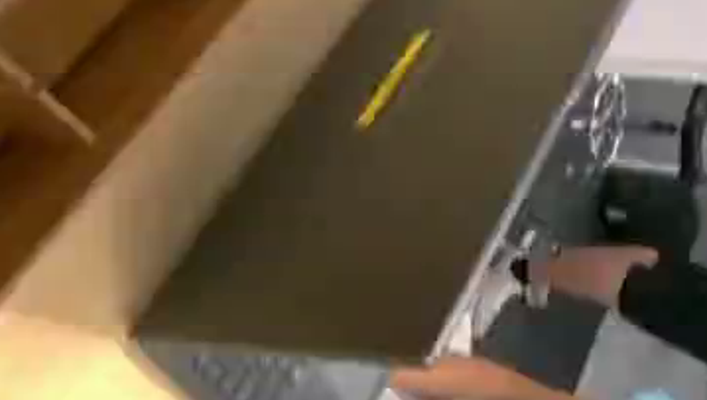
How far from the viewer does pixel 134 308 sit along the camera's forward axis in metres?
0.50

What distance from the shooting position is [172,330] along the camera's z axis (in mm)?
458

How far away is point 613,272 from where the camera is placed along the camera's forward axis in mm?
2300

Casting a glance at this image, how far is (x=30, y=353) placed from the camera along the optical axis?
44.7 cm

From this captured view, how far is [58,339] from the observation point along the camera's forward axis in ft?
1.51

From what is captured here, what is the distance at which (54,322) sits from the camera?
45.5 centimetres

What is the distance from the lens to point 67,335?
1.526 ft
